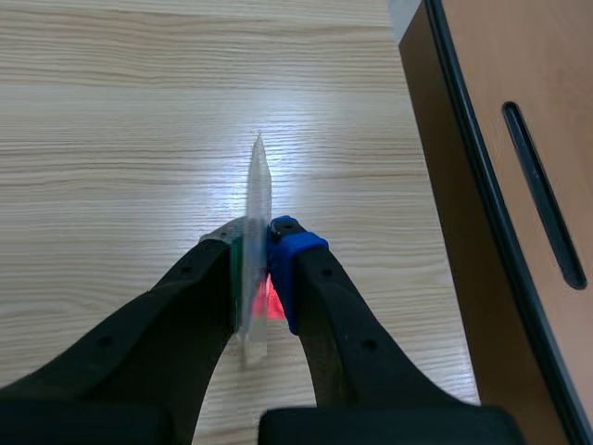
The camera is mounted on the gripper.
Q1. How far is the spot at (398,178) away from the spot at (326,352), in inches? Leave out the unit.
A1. 10.1

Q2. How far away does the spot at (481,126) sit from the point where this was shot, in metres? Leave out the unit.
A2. 0.345

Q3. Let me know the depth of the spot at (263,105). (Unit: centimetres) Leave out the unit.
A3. 30.9

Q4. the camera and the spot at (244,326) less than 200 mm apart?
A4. Yes

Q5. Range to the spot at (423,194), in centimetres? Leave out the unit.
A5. 30.7

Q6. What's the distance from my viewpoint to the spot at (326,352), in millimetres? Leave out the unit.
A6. 75

